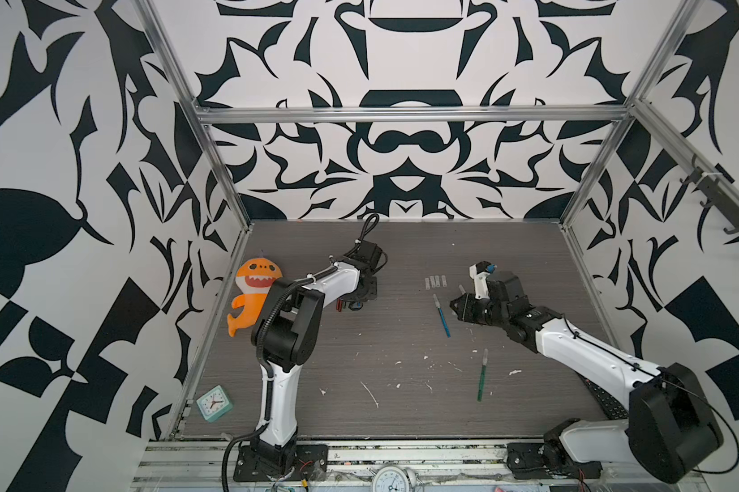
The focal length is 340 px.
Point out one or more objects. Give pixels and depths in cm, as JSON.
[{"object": "green knife", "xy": [485, 360], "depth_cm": 89.7}, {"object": "white alarm clock", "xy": [393, 486], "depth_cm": 68.9}, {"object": "small teal square clock", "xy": [215, 404], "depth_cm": 81.4}, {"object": "blue knife", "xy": [444, 323], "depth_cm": 97.6}, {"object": "orange shark plush toy", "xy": [254, 278], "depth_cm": 95.9}, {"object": "black corrugated cable", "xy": [261, 425], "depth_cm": 63.4}]
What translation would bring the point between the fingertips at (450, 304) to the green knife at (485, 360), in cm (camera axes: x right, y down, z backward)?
9.7, 15.0, -2.6
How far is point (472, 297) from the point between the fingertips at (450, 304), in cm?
10.7
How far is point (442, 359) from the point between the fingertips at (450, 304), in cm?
15.7
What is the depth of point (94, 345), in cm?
64.0
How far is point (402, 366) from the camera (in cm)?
89.7
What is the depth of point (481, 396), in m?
0.853
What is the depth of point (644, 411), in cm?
42.7
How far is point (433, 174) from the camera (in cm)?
113.9
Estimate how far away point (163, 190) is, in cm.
83.5
